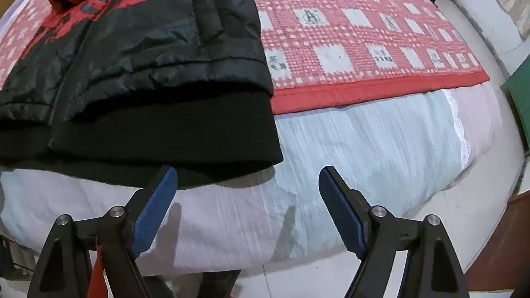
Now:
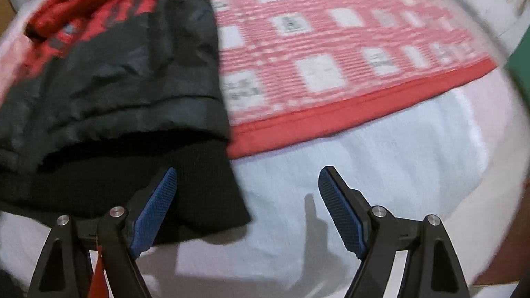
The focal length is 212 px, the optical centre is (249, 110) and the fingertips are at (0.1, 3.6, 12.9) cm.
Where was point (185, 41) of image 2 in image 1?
[232, 18]
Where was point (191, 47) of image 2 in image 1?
[240, 24]
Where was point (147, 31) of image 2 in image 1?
[192, 6]
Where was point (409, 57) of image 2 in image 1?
[407, 57]
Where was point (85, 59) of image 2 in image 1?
[127, 24]
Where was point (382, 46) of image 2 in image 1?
[385, 45]
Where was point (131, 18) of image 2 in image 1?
out of view
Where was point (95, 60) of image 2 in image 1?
[138, 25]
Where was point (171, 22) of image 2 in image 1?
[214, 1]
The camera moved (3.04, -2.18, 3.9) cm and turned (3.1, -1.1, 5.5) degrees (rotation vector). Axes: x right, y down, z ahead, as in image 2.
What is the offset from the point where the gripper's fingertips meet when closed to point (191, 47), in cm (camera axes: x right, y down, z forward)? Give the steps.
Match in image 1: (240, 24)
Lens distortion: small
Corrected for the turn = (240, 24) rotated by (-3.1, 1.1, -5.5) degrees = (237, 38)
Disparity in x = 237 - 191 = 46 px
Pixels from centre = 237 - 249 = -12 px
Depth = (focal length * move right - pixels from centre * move ahead) / disparity = (212 * 3.04 - (-12) * 3.9) / 46 = (644.48 - (-46.8)) / 46 = 691.28 / 46 = 15.0 cm
Right of the camera: about -4.4 cm
Down from the camera: about -4.7 cm
Offset = (right, down, depth) - fingertips = (-4.4, -4.7, 15.0) - (0.1, 3.6, 12.9) = (-4.5, -8.3, 2.1) cm
Would the fingertips close on that exact spot? no
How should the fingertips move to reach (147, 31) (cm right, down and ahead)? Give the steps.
Match in image 1: (192, 6)
Lens distortion: too large to triangulate
Depth by eye: about 18.7 cm
Right of the camera: about -10.4 cm
Down from the camera: about -8.0 cm
Offset = (right, down, depth) - fingertips = (-10.4, -8.0, 18.7) - (0.1, 3.6, 12.9) = (-10.5, -11.6, 5.8) cm
Would the fingertips close on that exact spot? no
